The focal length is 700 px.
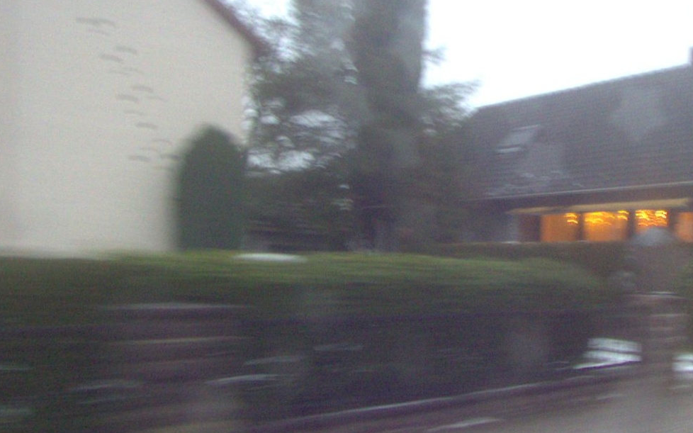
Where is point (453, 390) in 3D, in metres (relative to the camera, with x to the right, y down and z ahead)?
(1.03, 1.61, 6.61)

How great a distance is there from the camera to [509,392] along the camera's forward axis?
267 inches

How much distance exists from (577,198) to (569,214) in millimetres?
2503

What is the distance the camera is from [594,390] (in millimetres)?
7592

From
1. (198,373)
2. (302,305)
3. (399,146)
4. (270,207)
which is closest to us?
(198,373)

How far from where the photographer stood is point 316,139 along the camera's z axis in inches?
950

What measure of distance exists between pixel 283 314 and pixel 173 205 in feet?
37.1

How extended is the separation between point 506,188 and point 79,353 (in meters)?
17.2

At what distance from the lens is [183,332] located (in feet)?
16.5

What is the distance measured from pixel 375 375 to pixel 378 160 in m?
20.3

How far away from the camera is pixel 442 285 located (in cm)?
670

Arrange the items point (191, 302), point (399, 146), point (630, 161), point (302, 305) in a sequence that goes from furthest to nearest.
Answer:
point (399, 146) > point (630, 161) > point (302, 305) > point (191, 302)

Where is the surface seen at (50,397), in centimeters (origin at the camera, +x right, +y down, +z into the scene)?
(-199, 119, 500)

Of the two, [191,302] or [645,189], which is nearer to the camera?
[191,302]

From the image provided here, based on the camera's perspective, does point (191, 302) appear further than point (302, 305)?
No

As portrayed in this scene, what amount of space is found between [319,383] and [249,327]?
0.80 m

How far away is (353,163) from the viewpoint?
22704mm

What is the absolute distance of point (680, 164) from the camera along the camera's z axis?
16.5m

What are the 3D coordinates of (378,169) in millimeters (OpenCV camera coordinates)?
(1218, -1647, 25841)

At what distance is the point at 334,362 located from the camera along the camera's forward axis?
20.0 feet

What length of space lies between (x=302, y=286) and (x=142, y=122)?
486 inches

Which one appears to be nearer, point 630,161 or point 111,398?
point 111,398

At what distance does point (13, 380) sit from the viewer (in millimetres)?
4848
